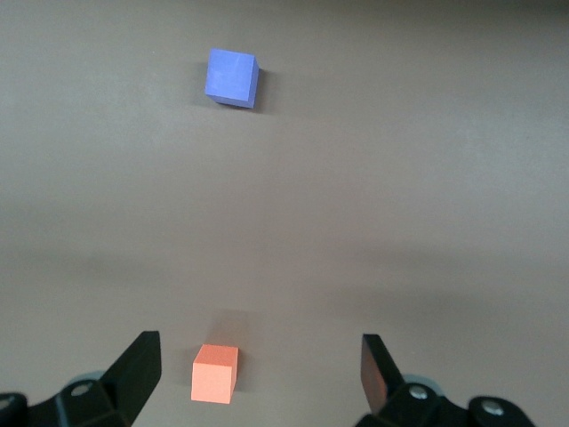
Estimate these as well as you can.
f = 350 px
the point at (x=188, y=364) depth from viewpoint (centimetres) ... 58.5
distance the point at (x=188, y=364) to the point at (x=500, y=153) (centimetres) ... 60.9
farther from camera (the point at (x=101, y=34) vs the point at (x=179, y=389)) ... point at (x=179, y=389)
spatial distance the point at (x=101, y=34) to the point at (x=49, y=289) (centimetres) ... 41.6
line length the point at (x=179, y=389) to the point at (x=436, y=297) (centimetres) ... 46.4
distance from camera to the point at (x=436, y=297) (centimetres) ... 55.8
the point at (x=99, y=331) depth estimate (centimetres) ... 57.8
